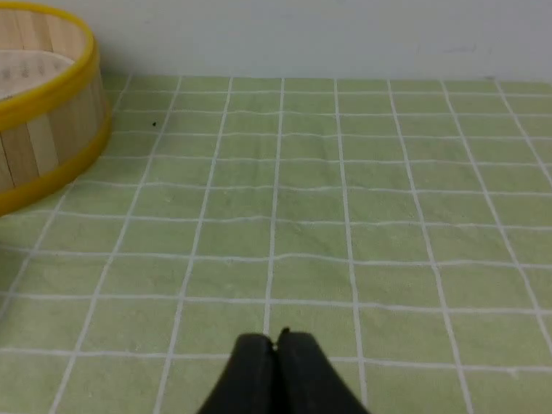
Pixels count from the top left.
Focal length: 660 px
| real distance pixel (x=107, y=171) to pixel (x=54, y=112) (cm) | 6.0 |
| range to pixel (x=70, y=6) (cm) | 58.9 |
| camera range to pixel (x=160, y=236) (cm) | 40.8 |
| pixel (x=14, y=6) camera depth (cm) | 57.0 |
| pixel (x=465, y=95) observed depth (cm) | 58.3 |
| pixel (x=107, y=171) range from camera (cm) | 47.1 |
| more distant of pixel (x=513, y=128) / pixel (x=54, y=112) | pixel (x=513, y=128) |
